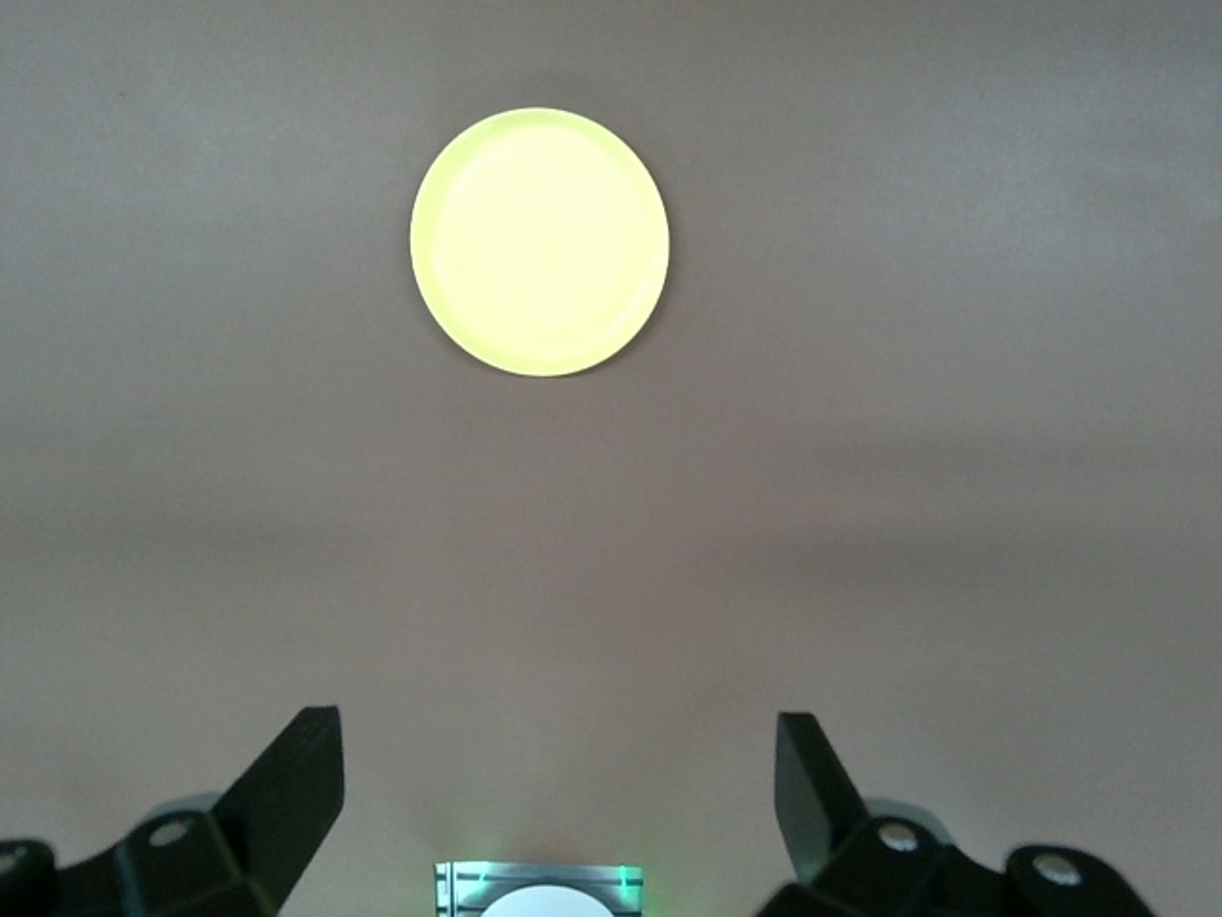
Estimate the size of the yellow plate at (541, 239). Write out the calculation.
True span: about 18.7 cm
Edge pixels: (540, 109), (540, 375)
Span in the image = 375 - 109 = 266 px
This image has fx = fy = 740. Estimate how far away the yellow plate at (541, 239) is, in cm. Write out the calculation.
Distance = focal length * true span / span in the image = 740 * 18.7 / 266 = 52.0 cm
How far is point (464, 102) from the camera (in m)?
0.52
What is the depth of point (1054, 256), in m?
0.55
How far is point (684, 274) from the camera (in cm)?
55.1
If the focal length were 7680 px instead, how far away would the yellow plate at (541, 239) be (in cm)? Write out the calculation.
Distance = focal length * true span / span in the image = 7680 * 18.7 / 266 = 539.9 cm
